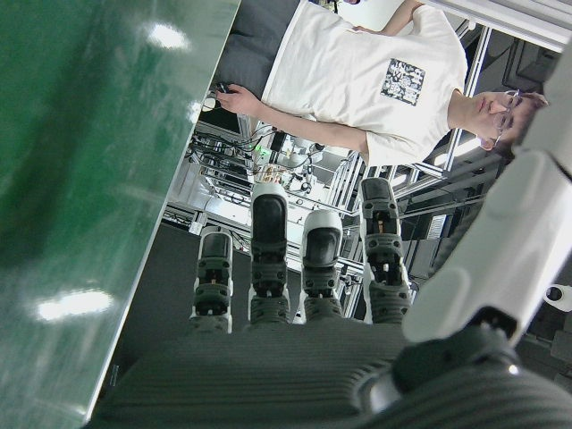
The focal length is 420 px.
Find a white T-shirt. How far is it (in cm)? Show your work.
Location: (386, 87)
Edges: (281, 42), (447, 103)
Span in pixels = sqrt((447 - 281)^2 + (103 - 42)^2) = 177 px
True span ≈ 57.1 cm
Distance = focal length * true span / span in pixels = 420 * 57.1 / 177 = 135.5 cm
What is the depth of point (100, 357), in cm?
21.4
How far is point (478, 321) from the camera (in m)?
0.084
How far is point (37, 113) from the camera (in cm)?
9.9
